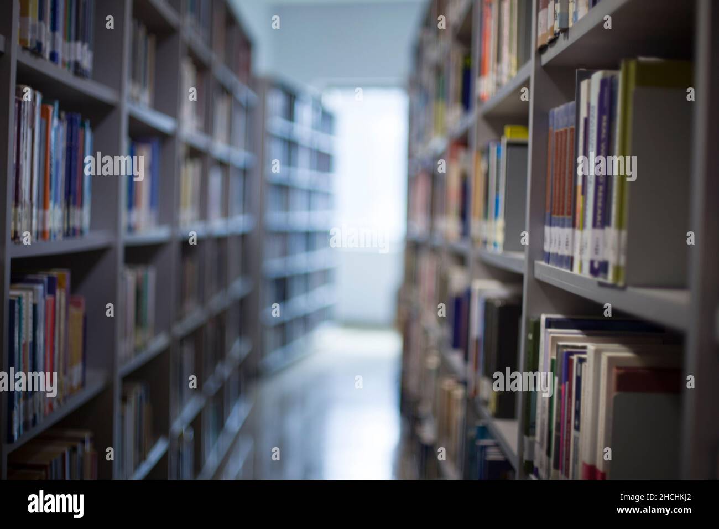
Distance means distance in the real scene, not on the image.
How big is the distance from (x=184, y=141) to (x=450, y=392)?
1.49 metres

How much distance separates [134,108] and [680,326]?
1.70m

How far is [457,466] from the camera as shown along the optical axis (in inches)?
90.0

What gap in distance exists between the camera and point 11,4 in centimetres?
118

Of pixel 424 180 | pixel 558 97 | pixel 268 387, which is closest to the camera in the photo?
pixel 558 97

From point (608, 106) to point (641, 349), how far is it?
0.37 meters

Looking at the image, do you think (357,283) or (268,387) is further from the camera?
(357,283)

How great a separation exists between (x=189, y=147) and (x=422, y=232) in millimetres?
1351

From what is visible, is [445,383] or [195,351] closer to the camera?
[445,383]

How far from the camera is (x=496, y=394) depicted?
166cm

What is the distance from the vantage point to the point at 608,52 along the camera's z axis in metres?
1.12

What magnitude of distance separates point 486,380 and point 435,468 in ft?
3.38

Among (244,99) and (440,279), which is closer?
(440,279)

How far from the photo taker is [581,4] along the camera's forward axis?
3.52 feet

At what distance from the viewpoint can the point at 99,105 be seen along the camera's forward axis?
5.87 ft

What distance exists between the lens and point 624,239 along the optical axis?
33.7 inches

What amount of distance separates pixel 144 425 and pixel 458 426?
1117 mm

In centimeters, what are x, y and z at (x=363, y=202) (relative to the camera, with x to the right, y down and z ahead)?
(5, -77, 804)

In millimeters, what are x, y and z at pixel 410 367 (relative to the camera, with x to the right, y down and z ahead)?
(312, 632, 3959)

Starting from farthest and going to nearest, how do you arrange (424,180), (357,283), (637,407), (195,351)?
(357,283), (424,180), (195,351), (637,407)

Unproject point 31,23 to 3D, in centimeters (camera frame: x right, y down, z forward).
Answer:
(-69, -51, 136)

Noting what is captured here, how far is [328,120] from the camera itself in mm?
7023

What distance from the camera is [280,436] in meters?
3.91
